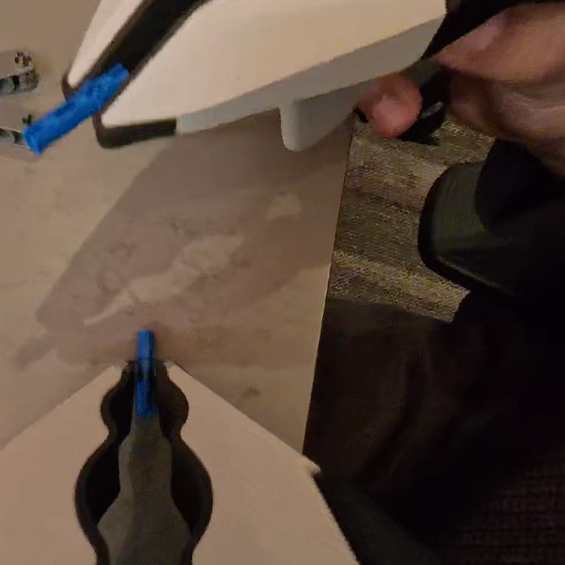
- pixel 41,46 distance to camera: 18 cm
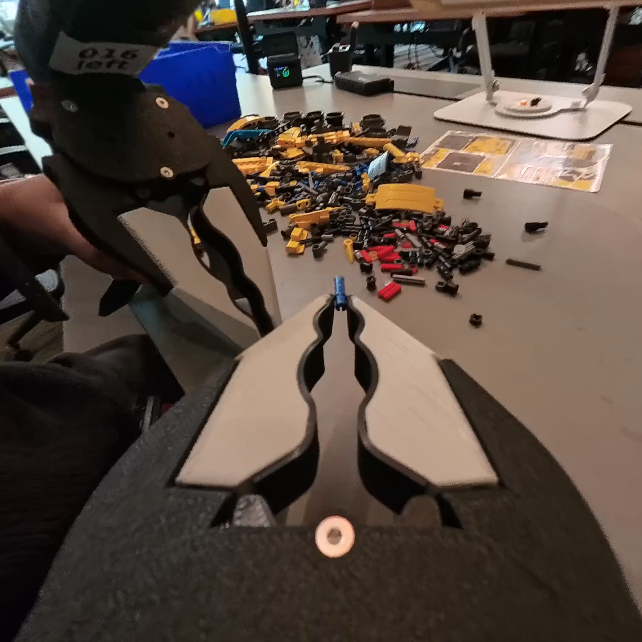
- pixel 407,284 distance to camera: 24 cm
